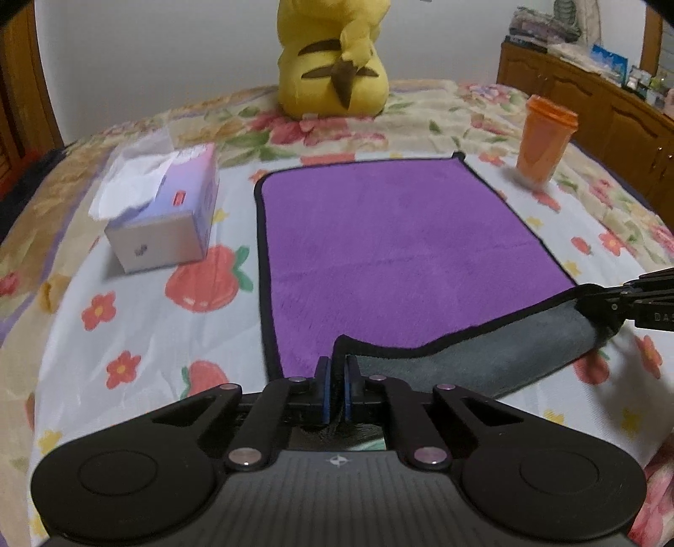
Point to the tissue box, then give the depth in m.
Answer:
(169, 219), 0.230 m

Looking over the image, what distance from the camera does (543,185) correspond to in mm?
382

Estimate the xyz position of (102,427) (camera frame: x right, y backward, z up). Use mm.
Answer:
(-169, -157, -96)

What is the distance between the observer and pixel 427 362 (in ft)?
0.634

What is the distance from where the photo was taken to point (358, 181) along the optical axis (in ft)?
1.181

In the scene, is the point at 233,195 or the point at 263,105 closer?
the point at 233,195

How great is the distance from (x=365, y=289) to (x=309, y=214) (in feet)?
0.371

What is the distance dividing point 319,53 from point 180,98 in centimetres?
118.5

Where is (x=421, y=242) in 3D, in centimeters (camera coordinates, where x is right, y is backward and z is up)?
(7.5, -28.7, 4.6)

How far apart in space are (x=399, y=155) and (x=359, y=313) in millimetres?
297

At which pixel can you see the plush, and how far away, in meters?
(335, 63), 0.471 meters

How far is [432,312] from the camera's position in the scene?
0.233 metres

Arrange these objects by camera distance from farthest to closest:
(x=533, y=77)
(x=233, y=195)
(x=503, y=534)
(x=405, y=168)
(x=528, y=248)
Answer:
(x=533, y=77)
(x=405, y=168)
(x=233, y=195)
(x=528, y=248)
(x=503, y=534)

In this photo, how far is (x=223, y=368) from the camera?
200 mm

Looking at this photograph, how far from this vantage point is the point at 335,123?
1.780ft

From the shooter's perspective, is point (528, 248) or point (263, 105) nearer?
point (528, 248)

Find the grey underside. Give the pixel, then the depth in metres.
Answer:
(485, 362), 0.190 metres

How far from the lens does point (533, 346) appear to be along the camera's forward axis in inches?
7.66

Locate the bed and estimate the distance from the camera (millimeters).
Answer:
(139, 336), 212 millimeters

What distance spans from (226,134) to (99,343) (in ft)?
1.656

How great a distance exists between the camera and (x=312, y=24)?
44.0cm
